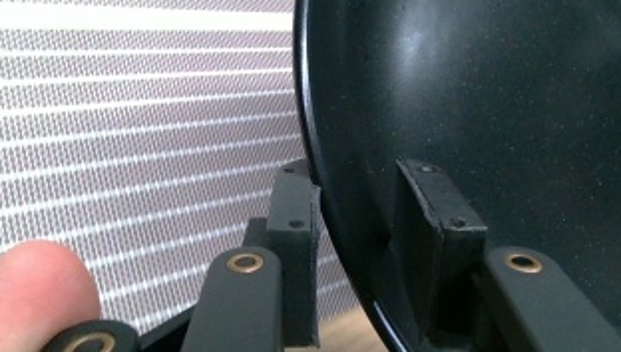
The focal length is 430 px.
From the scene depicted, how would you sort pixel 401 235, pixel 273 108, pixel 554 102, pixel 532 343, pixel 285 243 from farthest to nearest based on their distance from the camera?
pixel 273 108, pixel 554 102, pixel 401 235, pixel 285 243, pixel 532 343

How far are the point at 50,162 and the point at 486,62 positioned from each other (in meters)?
0.17

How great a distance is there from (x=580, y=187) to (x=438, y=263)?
0.13m

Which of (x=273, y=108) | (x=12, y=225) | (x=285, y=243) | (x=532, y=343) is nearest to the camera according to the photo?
(x=532, y=343)

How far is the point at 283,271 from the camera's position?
7.6 cm

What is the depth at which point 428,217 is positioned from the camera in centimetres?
8.0

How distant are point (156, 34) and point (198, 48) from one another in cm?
2.0

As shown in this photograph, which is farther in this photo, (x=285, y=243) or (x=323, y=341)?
(x=323, y=341)

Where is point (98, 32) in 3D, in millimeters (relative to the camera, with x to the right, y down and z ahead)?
(-93, -63, 190)

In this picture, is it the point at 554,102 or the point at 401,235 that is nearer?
the point at 401,235

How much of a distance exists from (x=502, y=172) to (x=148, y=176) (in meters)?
0.14

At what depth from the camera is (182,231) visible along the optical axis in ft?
0.59

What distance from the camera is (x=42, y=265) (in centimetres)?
6.2

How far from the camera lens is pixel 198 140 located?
196 millimetres

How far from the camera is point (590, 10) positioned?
18.6cm

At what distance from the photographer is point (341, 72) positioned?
0.11m

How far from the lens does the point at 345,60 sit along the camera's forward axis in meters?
0.12

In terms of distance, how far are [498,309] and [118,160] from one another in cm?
15.8

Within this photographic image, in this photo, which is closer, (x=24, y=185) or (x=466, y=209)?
(x=466, y=209)

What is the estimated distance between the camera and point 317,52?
0.331 ft

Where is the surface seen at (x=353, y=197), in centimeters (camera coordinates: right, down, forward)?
(1.0, 0.5, 10.0)

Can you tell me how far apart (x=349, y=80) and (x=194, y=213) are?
0.10m

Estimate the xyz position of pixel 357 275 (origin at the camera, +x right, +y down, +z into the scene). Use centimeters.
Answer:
(1.0, 2.1, 9.2)
